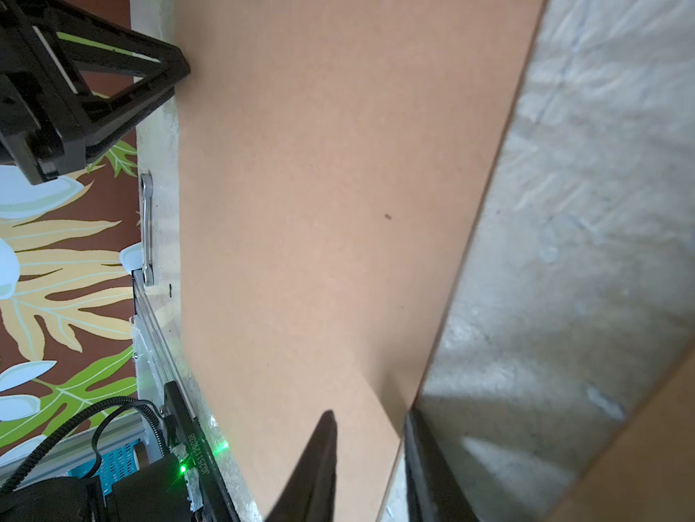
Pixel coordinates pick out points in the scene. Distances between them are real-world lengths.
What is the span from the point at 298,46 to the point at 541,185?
0.328 feet

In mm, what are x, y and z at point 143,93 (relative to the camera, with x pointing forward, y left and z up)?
(187, 123, 95)

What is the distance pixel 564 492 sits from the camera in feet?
0.212

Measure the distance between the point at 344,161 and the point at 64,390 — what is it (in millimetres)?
636

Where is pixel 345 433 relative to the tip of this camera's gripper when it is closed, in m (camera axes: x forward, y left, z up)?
(0.028, 0.008, -0.017)

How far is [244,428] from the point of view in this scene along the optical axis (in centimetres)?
21.1

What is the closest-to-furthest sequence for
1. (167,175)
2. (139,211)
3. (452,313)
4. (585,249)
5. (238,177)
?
(585,249) < (452,313) < (238,177) < (167,175) < (139,211)

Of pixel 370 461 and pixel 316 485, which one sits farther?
pixel 370 461

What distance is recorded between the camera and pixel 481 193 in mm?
70

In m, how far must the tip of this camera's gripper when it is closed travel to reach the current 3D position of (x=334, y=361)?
0.032

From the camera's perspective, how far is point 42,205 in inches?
15.15

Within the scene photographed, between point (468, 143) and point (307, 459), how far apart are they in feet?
0.272

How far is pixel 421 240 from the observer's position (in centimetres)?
8.4

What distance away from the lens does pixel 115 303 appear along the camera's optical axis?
1.609 ft

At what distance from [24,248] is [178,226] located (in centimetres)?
27.4

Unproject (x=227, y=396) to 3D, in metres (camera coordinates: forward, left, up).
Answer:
(0.229, 0.089, -0.096)

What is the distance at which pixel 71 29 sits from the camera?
0.167 meters

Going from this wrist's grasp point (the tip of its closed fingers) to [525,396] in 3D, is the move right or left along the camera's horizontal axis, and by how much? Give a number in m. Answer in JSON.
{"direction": "right", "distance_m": 0.036}

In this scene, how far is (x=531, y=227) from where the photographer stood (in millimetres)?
63

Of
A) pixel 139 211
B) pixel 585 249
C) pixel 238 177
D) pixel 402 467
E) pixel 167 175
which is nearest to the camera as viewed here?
pixel 585 249

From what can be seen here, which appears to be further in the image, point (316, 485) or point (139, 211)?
point (139, 211)

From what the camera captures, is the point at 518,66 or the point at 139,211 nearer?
the point at 518,66

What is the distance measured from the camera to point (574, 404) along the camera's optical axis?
0.062 metres

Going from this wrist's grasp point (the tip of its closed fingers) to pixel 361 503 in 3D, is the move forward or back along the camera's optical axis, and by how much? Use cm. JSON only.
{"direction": "forward", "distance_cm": 2.7}

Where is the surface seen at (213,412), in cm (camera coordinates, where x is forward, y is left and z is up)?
(26.0, 11.3, -12.1)

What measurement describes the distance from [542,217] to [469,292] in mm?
25

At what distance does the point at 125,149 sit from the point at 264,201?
38.0 cm
